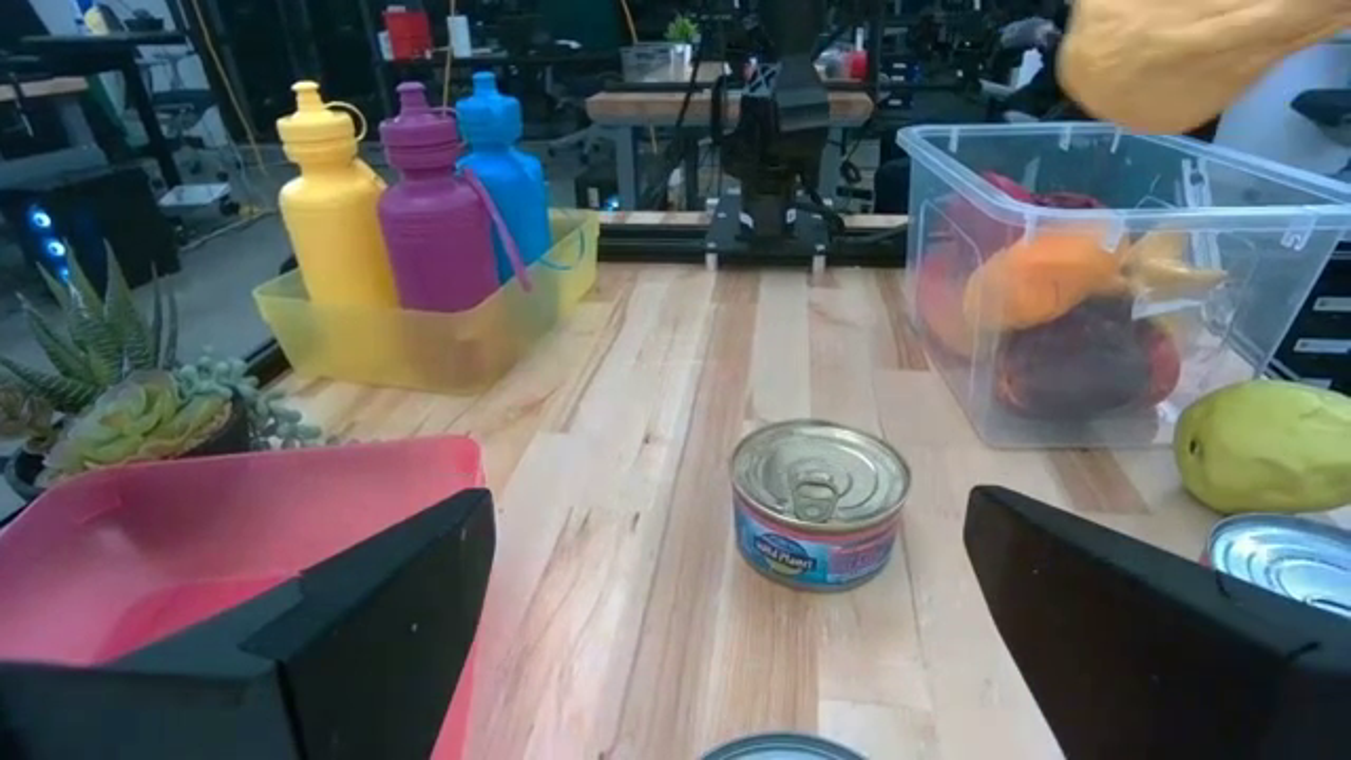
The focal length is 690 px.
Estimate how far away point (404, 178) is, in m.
0.453
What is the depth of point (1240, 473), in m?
0.331
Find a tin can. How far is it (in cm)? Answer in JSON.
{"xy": [817, 476], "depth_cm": 33.3}
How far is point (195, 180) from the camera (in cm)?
443.4
